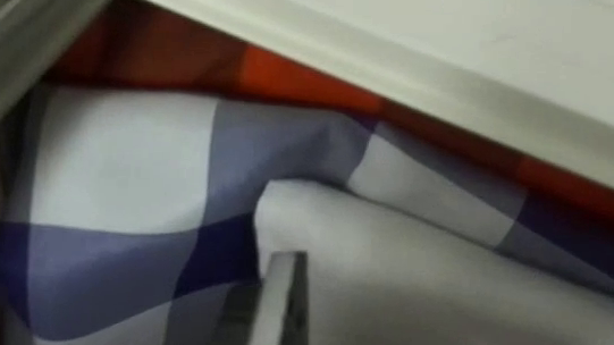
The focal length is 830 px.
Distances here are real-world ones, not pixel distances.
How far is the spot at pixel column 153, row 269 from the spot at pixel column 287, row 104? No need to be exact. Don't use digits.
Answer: Six centimetres
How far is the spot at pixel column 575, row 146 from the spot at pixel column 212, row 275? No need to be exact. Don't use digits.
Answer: Twelve centimetres
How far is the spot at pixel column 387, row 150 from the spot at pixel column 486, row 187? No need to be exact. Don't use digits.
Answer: Three centimetres
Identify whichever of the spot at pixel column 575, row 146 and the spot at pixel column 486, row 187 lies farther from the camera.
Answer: The spot at pixel column 486, row 187
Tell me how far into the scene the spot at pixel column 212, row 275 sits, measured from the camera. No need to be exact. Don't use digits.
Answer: Twenty-six centimetres
